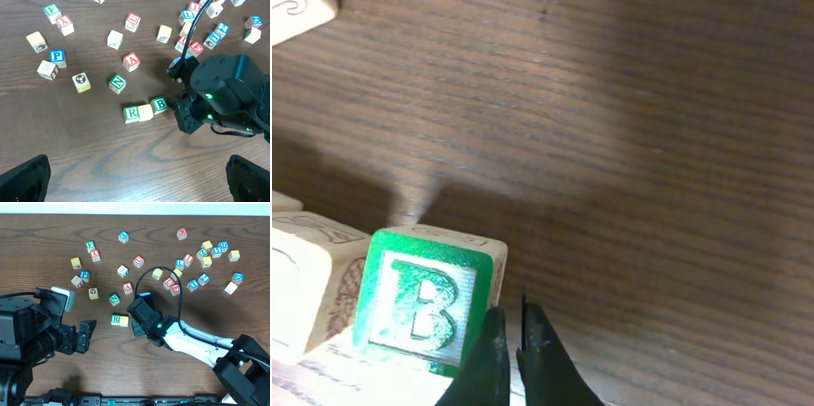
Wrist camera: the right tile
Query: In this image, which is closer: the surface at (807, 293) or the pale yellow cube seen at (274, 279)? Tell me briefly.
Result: Going with the pale yellow cube seen at (274, 279).
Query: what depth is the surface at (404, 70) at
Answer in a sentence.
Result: It's roughly 11.9 centimeters from the lens.
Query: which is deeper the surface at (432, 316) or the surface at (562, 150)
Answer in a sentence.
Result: The surface at (562, 150), it's more distant.
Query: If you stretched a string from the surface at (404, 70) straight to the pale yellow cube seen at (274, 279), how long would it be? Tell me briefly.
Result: Roughly 7.1 centimeters.
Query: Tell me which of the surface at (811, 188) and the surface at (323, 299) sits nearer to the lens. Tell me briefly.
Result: Should be the surface at (323, 299).
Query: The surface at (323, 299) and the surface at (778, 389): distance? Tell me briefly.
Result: Just about 12.5 centimeters.
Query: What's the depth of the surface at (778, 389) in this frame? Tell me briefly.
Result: Depth: 11.8 centimeters.
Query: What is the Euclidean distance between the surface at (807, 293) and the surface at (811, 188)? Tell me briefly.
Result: Around 3.0 centimeters, point to point.
